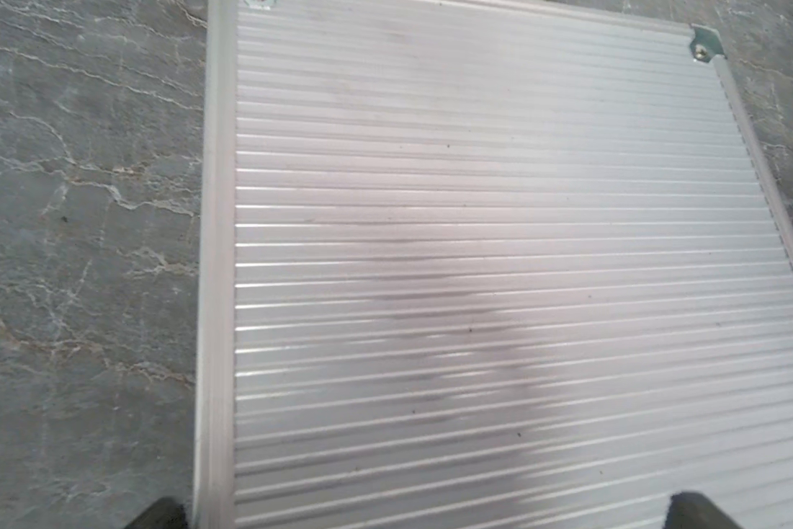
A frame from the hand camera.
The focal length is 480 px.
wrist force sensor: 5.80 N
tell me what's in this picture a silver ribbed metal panel or case with a metal frame and a corner fitting sits on a grey veined surface, with two dark gripper tips at the bottom edge.
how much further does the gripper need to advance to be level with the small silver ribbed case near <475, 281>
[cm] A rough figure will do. Roughly 7 cm ahead of the tips.
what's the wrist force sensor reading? 5.80 N
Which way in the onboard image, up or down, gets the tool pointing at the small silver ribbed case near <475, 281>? Camera frame says up.
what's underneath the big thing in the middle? it's lying on a grey surface with pale, marble-like veins.
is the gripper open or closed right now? it's open
